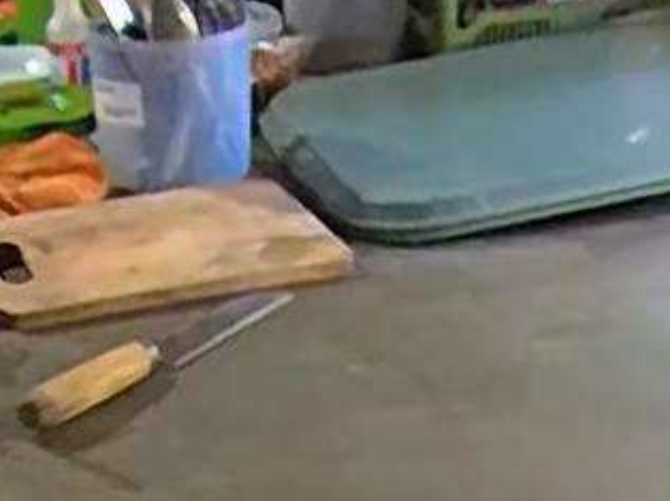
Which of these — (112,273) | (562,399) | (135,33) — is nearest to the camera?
(562,399)

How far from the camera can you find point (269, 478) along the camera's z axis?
0.801 metres

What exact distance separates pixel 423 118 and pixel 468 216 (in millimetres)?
243

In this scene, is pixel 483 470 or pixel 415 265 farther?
pixel 415 265

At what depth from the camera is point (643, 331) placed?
39.61 inches

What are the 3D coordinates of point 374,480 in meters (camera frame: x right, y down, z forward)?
(0.023, 0.135, 0.823)

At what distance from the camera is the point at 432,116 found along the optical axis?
140.6 cm

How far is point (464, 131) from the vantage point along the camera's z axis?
4.471ft

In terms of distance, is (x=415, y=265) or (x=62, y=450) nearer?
(x=62, y=450)

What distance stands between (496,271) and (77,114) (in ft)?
1.646

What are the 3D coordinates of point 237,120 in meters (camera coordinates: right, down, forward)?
(-0.088, -0.119, 1.270)

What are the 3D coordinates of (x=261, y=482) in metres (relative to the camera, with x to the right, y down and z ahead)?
(-0.042, 0.133, 0.796)

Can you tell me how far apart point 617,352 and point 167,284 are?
0.330m

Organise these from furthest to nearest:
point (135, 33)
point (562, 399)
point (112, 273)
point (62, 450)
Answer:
point (135, 33) > point (112, 273) > point (562, 399) > point (62, 450)

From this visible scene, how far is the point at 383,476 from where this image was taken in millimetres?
828

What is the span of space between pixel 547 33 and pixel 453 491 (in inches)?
34.07

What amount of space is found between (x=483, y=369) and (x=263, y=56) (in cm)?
67.4

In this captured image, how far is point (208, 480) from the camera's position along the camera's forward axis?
31.07 inches

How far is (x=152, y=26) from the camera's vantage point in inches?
47.59

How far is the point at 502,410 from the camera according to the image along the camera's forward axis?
0.917 metres

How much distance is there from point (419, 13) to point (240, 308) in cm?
75.9

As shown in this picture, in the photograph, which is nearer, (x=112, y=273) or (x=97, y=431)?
(x=97, y=431)

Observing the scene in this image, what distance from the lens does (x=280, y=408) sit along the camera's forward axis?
884mm
